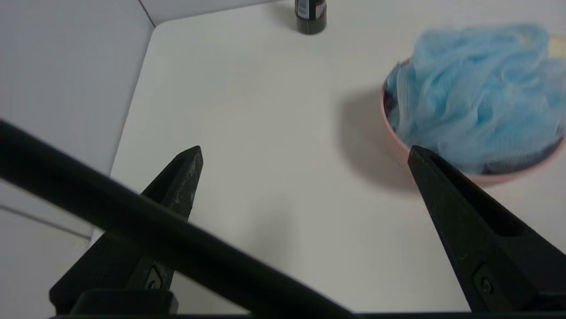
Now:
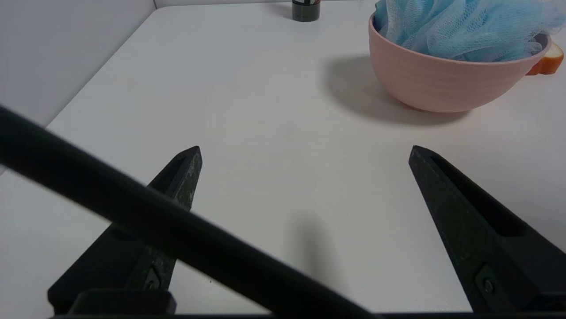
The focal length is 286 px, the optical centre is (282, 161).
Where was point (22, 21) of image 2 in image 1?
[53, 130]
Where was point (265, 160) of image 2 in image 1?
[288, 244]
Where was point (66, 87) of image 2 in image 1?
[100, 163]
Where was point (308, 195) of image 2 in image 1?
[327, 283]
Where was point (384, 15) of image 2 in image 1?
[393, 92]
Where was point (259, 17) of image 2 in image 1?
[263, 30]
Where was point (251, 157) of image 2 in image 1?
[276, 241]
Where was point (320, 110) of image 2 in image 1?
[333, 176]
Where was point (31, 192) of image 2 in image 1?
hidden
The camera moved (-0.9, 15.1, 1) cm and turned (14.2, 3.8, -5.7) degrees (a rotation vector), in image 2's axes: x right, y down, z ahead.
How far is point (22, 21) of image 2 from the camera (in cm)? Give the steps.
In image 1: (53, 130)
Lens distortion: small
Without the rotation = (53, 130) rotated by (-14.2, -3.8, 5.7) degrees = (23, 177)
Parallax in y = 177 - 21 = 156 px
Pixels from centre = 177 - 161 = 16 px
Depth = (focal length × move down - pixels from centre × move ahead) / parallax = (286 × 15.1 - 16 × 1) / 156 = (4318.6 - 16) / 156 = 4302.6 / 156 = 27.6 cm
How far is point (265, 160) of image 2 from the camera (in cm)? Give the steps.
In image 1: (288, 244)
Lens distortion: small
Without the rotation = (288, 244) rotated by (-14.2, -3.8, 5.7) degrees = (256, 328)
Parallax in y = 328 - 160 = 168 px
Pixels from centre = 328 - 161 = 167 px
Depth = (focal length × move down - pixels from centre × move ahead) / parallax = (286 × 15.1 - 167 × 1) / 168 = (4318.6 - 167) / 168 = 4151.6 / 168 = 24.7 cm
